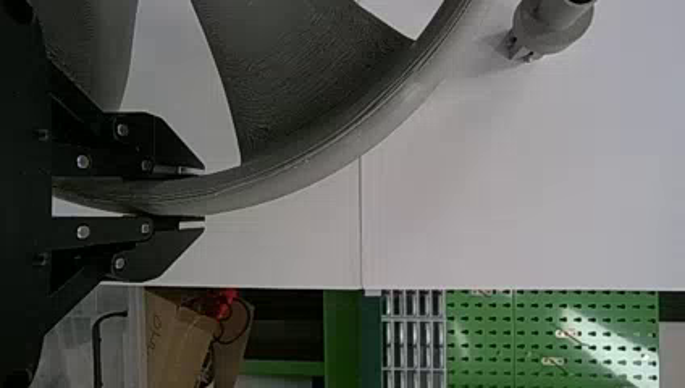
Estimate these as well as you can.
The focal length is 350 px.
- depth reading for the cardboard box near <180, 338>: 30.0 inches
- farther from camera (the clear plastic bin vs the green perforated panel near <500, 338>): the green perforated panel
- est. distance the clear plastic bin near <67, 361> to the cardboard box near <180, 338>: 10.6 inches
